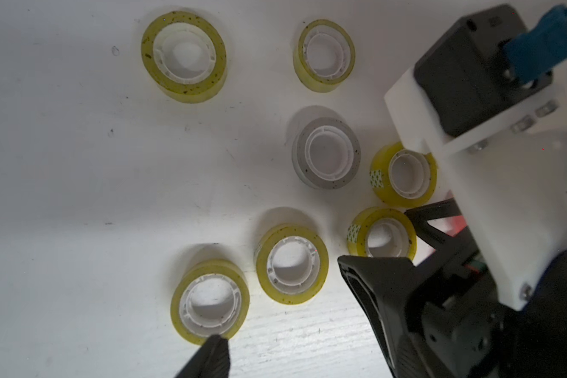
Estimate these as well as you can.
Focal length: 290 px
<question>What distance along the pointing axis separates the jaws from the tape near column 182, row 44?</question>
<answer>14.5 cm</answer>
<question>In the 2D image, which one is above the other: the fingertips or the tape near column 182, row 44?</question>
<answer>The tape near column 182, row 44</answer>
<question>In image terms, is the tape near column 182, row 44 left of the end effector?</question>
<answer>Yes</answer>
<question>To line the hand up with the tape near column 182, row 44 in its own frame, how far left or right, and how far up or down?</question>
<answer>8.8 cm left, 8.0 cm up</answer>
